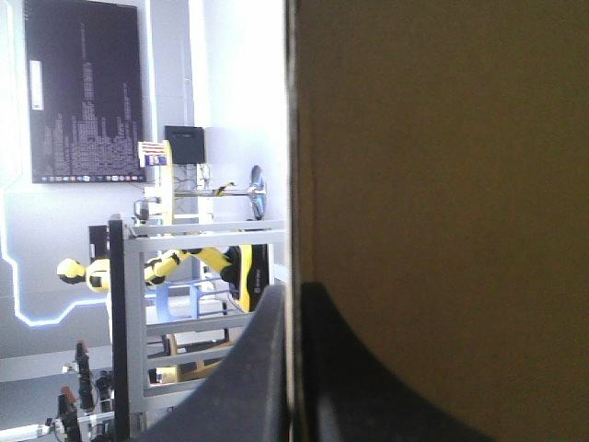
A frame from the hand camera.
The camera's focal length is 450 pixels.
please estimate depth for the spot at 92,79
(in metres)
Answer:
4.669
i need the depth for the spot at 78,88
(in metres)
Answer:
4.636
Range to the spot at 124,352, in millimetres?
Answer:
2159
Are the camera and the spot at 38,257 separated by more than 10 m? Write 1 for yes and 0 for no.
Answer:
0
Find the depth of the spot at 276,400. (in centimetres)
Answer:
7.1
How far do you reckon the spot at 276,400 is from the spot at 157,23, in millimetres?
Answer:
5311
